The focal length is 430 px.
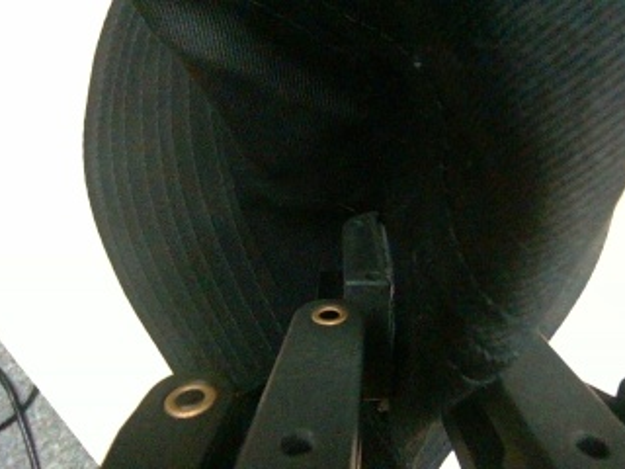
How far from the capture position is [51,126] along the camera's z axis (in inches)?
12.03

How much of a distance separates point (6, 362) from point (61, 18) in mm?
889

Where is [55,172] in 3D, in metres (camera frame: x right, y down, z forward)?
(-0.172, -0.041, 0.298)

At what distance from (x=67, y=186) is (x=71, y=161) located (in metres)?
0.018

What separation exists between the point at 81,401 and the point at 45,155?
16.4 cm

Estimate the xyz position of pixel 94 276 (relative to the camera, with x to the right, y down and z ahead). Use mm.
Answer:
(-138, 27, 281)

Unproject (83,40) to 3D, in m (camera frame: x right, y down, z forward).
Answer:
(-0.165, -0.140, 0.318)

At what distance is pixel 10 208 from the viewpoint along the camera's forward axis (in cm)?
29.5

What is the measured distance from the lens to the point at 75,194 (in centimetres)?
29.3

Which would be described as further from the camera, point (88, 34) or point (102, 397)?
point (88, 34)

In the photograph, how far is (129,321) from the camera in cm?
27.4

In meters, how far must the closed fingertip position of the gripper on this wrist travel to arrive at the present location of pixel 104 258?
0.228

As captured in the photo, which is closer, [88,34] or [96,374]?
[96,374]

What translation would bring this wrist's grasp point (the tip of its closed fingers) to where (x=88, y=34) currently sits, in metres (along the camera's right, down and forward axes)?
(-0.180, -0.153, 0.206)

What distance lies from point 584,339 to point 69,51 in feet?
1.351

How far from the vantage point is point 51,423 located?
92.6 cm

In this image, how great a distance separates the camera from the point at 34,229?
0.290m

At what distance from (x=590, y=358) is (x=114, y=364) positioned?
30.6 centimetres

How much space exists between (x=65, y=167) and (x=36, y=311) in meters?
0.096

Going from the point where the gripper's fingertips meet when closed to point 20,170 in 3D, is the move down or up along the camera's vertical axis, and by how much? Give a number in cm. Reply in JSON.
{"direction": "up", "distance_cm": 5.0}

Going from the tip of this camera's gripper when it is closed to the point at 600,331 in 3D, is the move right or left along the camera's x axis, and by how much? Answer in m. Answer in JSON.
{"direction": "right", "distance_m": 0.175}

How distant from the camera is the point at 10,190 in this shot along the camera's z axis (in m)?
0.298

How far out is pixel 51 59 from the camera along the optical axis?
1.040ft

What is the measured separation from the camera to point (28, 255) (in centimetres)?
28.7
